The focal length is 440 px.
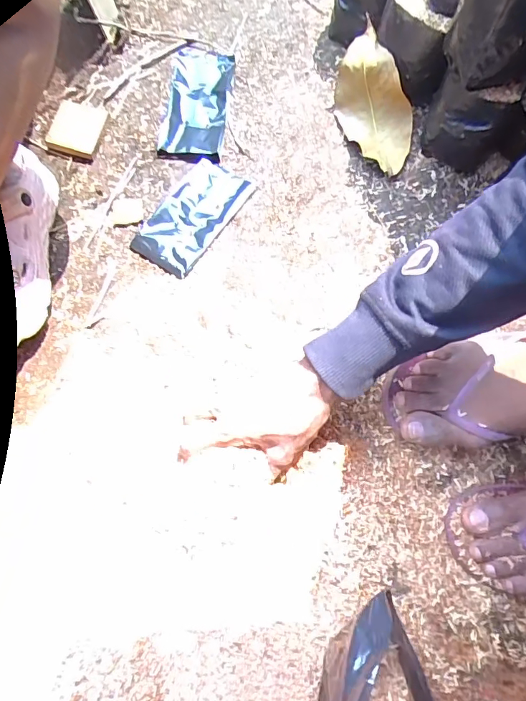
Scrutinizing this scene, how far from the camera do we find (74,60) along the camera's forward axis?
0.562 metres

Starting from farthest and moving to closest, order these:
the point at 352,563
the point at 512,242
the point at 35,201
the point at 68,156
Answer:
the point at 68,156 > the point at 35,201 > the point at 352,563 > the point at 512,242

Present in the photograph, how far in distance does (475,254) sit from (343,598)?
1.034ft

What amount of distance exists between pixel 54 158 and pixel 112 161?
2.65 inches

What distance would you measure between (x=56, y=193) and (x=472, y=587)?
613 mm

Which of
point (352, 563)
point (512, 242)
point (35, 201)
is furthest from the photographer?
point (35, 201)

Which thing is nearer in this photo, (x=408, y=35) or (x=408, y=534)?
(x=408, y=534)

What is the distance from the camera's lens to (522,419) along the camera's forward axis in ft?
1.410

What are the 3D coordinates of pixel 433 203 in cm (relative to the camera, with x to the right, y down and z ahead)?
(20.8, -17.8, 54.1)

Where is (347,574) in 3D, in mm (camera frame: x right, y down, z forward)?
(78, 206, 408)

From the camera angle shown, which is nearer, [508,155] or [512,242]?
[512,242]

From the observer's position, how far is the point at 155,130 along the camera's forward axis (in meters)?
0.551

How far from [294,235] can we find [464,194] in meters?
0.219

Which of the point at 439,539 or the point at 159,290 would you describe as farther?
the point at 159,290

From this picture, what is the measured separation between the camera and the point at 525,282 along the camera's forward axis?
323 mm

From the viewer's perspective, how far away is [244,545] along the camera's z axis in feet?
1.343

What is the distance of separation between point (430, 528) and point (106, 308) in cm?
40.7

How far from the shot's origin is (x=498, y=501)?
44.0 cm

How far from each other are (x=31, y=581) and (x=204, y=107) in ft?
1.790

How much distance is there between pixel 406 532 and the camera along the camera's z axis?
0.444 metres

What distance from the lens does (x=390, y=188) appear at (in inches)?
21.38

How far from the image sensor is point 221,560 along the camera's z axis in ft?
1.318

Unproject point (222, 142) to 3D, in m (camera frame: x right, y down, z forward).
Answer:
(-0.050, -0.255, 0.544)
